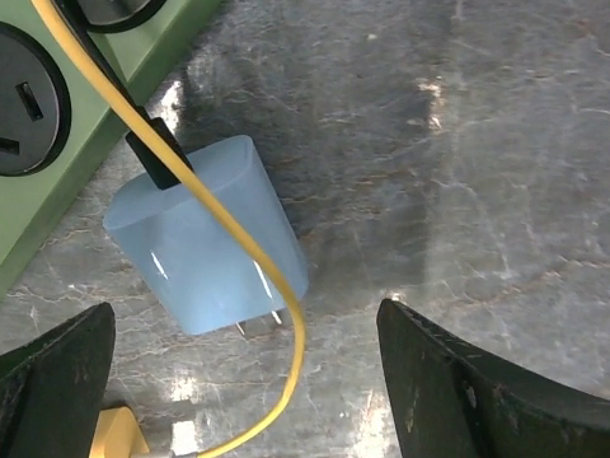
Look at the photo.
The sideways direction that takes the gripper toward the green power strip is left.
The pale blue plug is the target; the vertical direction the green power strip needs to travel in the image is down.
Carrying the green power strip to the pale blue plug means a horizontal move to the right in the frame.
